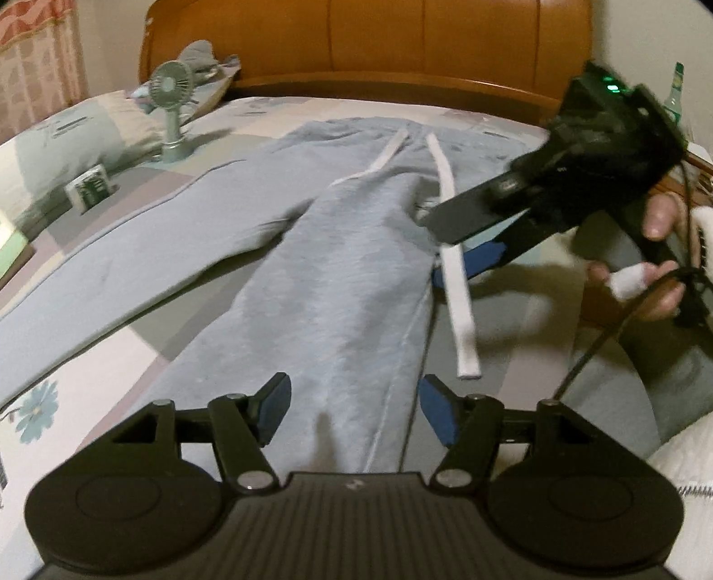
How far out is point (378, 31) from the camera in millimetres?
625

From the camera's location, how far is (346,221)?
285 mm

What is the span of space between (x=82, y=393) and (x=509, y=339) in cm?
35.0

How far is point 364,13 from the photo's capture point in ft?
2.00

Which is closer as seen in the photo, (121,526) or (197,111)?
(121,526)

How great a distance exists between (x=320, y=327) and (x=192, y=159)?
0.49 metres

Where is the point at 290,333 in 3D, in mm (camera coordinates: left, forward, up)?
(47, 234, -30)

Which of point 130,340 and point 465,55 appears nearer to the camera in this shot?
point 130,340

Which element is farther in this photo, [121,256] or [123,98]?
[123,98]

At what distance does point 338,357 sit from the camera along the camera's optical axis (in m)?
0.20

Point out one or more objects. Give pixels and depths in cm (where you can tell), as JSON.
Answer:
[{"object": "wooden headboard", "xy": [371, 41], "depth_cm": 65.0}, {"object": "little box", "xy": [91, 188], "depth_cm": 44.5}, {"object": "small green fan", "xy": [170, 113], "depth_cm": 51.4}, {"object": "bottle", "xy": [674, 93]}]

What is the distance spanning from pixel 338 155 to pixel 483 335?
34.1 cm

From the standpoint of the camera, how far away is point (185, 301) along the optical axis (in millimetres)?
272

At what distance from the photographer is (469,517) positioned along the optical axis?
46mm

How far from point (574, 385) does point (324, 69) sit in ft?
2.92

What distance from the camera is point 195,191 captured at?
1.384ft

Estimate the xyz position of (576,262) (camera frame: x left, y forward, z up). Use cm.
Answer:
(-22.1, 28.7, 2.9)

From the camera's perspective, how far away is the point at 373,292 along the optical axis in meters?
0.22
